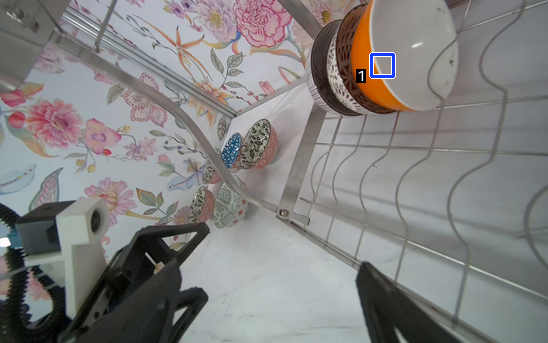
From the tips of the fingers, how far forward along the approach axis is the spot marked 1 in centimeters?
The spot marked 1 lies ahead of the gripper tips, along the gripper axis, by 11.5 centimetres.
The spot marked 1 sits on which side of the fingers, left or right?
Aligning the TCP with the spot marked 1 requires a shift to the right.
